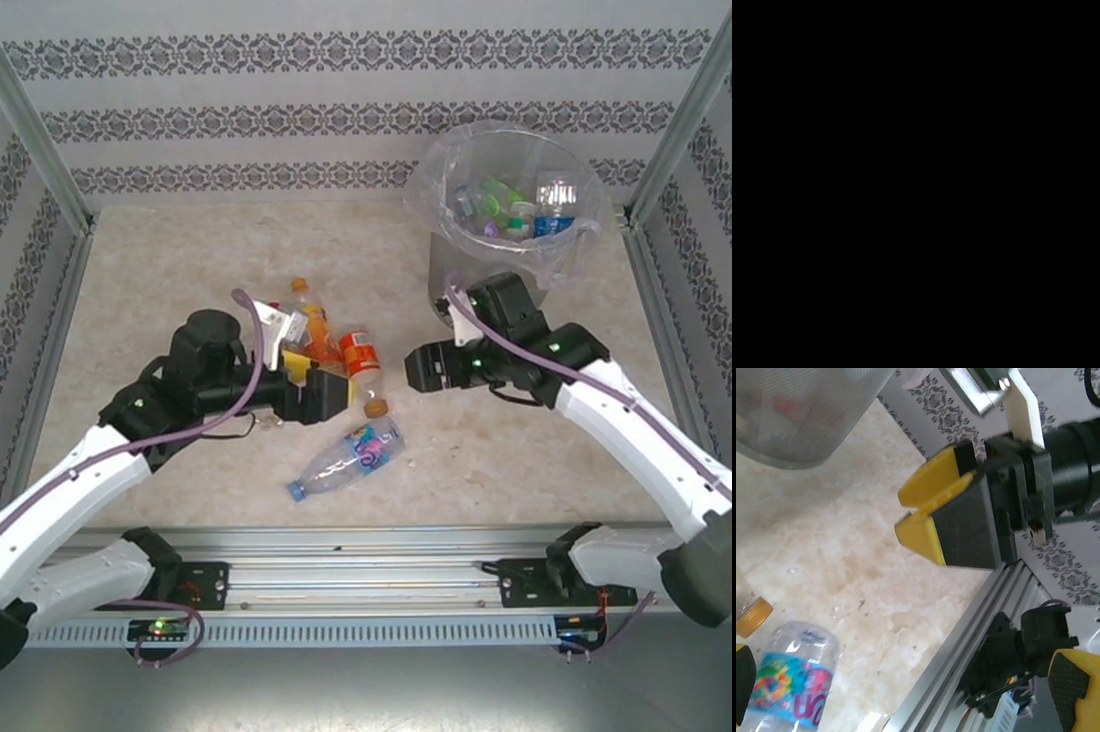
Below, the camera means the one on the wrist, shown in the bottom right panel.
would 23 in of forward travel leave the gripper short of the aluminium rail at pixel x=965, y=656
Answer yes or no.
No

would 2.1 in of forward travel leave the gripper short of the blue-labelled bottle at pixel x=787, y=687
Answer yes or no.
Yes

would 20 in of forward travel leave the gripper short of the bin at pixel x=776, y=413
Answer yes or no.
No

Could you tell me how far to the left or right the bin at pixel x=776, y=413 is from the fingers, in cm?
left: 15.0

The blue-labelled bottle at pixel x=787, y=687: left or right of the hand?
left

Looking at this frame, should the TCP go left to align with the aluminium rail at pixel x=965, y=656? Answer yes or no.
No

